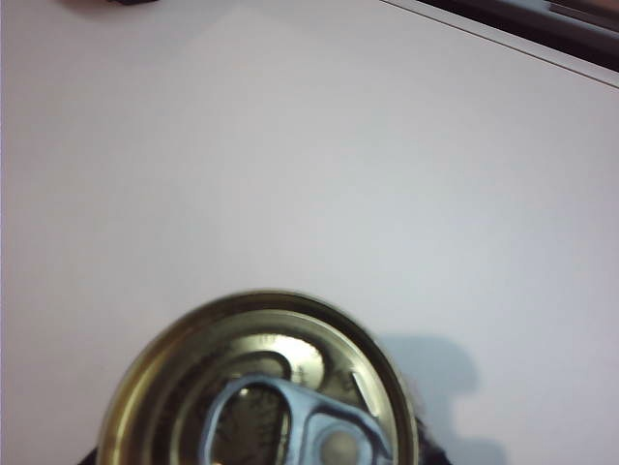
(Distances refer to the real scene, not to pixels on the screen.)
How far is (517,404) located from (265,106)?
0.282 metres

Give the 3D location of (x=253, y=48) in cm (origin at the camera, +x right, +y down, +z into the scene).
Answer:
(-5.6, -16.8, 40.7)

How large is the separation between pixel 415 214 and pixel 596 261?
0.362ft

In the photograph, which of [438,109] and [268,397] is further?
[438,109]

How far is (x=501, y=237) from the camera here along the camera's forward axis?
28.2 cm

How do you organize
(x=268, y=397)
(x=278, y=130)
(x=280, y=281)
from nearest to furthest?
(x=268, y=397) → (x=280, y=281) → (x=278, y=130)

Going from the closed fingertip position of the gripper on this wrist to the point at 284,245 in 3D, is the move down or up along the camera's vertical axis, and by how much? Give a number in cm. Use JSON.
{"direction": "up", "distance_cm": 2.7}

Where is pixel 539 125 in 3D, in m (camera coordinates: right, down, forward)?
(0.162, -0.076, 0.320)

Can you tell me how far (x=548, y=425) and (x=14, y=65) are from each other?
55.3cm

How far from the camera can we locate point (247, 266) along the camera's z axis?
299mm

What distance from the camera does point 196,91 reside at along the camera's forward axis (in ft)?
1.280

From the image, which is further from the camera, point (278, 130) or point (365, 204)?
point (278, 130)

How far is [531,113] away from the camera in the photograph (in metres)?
0.325

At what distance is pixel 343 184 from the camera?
32.0 cm

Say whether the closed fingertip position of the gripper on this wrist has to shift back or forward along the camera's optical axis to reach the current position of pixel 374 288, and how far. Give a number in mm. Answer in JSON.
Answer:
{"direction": "forward", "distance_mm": 182}

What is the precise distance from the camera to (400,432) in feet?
0.279

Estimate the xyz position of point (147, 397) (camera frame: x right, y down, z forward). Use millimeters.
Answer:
(-31, 31, 81)

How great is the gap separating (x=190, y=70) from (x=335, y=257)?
0.238 meters

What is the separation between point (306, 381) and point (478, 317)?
0.676ft

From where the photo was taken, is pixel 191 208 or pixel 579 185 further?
pixel 191 208

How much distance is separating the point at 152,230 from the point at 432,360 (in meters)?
0.214

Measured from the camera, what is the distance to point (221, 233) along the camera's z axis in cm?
31.4

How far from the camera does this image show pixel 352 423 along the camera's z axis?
0.076m

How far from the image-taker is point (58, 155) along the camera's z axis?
37.7 centimetres

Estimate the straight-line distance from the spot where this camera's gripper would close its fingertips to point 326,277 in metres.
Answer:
0.191

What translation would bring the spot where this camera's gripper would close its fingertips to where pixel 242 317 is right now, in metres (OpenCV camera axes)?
(-0.006, -0.020, -0.008)

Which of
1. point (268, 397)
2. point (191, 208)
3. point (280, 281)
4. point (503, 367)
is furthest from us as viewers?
point (191, 208)
